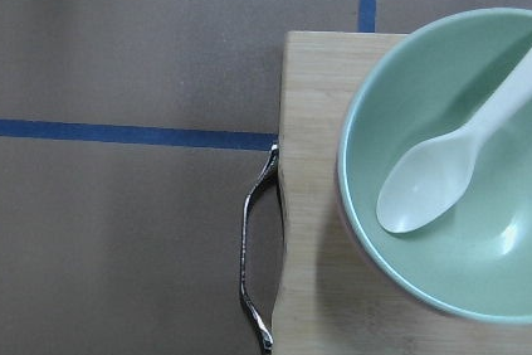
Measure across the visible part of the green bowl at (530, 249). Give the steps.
True size ≈ 13.2 cm
Edge pixels: (481, 10), (481, 319)
Apparent size = 319 - 10 = 309 px
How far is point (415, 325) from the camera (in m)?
0.31
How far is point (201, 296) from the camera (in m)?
0.33
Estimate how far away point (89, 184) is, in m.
0.33
